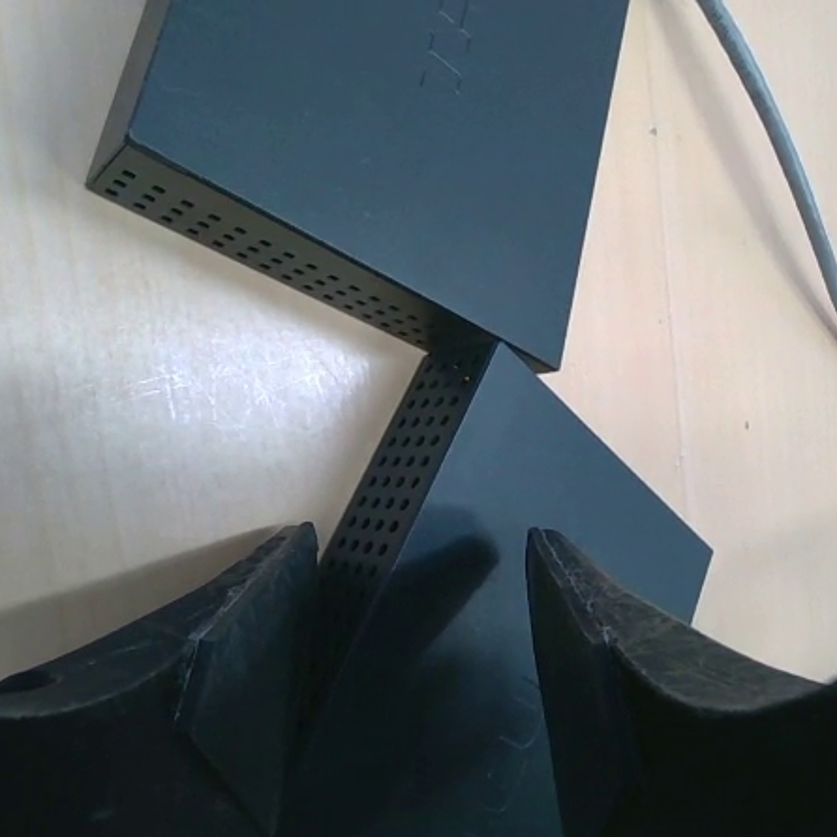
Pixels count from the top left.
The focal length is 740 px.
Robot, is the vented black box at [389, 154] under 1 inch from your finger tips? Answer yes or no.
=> No.
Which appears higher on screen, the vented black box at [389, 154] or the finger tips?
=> The vented black box at [389, 154].
